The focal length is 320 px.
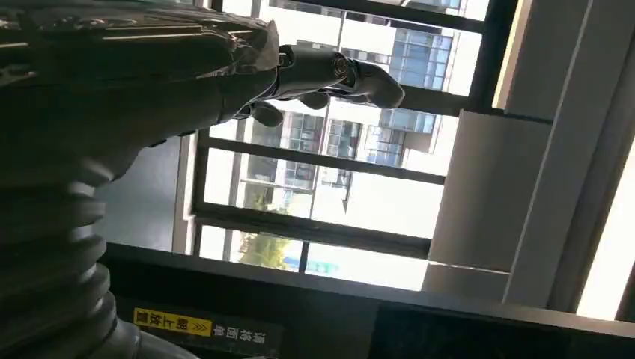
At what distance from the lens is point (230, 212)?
2162mm

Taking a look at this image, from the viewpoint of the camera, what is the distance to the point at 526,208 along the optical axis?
1.804 meters

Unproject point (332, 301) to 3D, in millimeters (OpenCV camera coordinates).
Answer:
(7, 128, 353)

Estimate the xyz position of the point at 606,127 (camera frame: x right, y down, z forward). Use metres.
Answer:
(1.442, -0.292, 1.634)

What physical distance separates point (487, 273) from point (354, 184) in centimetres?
94.0

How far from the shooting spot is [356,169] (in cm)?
205.9

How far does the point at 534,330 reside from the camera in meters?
0.348

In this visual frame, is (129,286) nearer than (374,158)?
Yes

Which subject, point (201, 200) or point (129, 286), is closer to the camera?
point (129, 286)

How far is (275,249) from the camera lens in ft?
7.081

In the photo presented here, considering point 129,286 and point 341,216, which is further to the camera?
point 341,216

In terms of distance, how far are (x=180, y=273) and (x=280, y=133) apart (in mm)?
1776

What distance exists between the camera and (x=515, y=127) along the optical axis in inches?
69.99

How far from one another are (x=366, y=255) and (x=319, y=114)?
3.118ft

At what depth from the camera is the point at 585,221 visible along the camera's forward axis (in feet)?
5.418

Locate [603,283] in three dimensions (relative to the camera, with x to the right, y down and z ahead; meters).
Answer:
(1.043, 0.373, 1.195)

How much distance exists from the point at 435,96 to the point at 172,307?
1.906 metres

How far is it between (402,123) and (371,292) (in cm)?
176.7

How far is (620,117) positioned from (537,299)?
1030 millimetres

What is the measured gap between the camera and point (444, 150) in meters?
1.992

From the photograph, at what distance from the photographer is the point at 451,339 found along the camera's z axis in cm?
35.2
